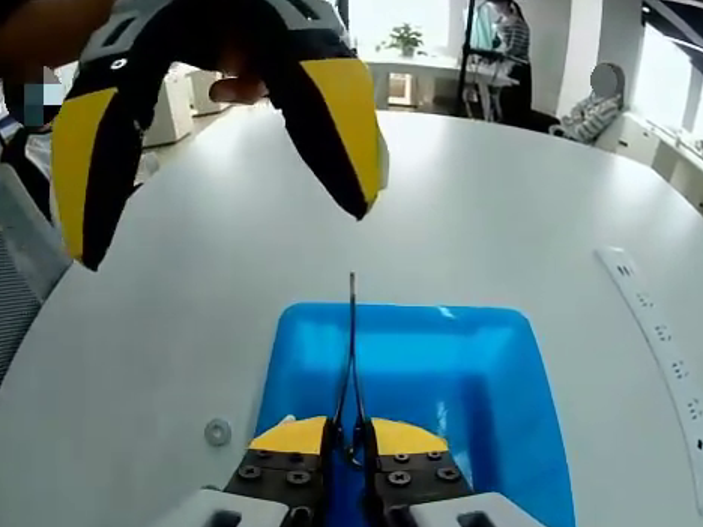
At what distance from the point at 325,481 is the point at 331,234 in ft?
0.742

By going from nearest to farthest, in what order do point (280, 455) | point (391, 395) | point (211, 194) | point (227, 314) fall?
point (280, 455), point (391, 395), point (227, 314), point (211, 194)

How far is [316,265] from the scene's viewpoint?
24.9 cm

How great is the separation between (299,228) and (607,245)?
34.3 centimetres

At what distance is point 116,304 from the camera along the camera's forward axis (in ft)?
0.696

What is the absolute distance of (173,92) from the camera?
253.0cm

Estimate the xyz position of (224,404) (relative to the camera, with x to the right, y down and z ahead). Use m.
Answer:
(-0.073, 0.080, 0.158)

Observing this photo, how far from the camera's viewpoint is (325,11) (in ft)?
0.302

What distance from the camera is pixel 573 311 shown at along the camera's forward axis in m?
0.209

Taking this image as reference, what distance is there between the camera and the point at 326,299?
221mm

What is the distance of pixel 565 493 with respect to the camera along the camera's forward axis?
0.245 feet

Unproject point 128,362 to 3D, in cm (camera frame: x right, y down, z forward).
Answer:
(-15.5, 6.7, 17.2)

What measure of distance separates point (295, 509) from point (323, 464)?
0.022 meters

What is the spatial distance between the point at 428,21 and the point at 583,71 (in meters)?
1.933

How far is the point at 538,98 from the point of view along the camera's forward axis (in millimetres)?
3153

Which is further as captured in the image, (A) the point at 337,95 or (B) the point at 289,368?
(B) the point at 289,368

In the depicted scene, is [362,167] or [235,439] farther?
[235,439]

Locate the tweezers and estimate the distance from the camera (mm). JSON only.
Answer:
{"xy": [350, 362], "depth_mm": 165}
